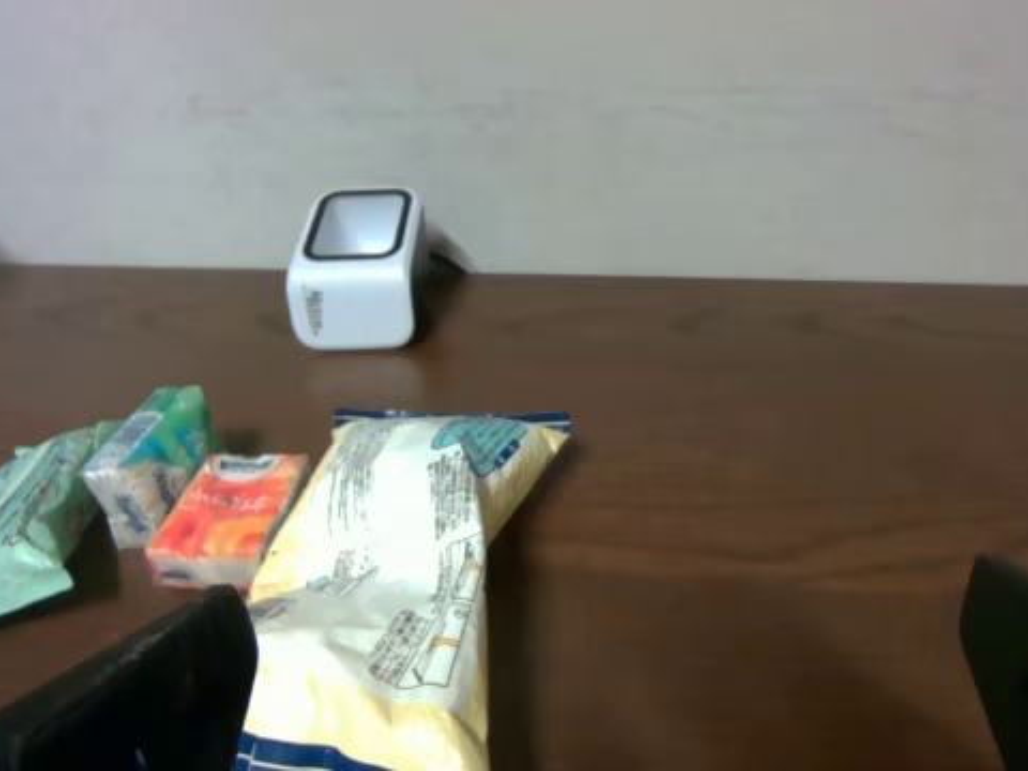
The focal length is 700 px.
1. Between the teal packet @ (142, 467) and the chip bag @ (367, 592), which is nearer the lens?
In the comparison between the chip bag @ (367, 592) and the teal packet @ (142, 467), the closer to the camera is the chip bag.
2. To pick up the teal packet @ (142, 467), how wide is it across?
The teal packet @ (142, 467) measures 1.7in across.
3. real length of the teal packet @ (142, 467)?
Measured end to end, the teal packet @ (142, 467) is approximately 2.8in.
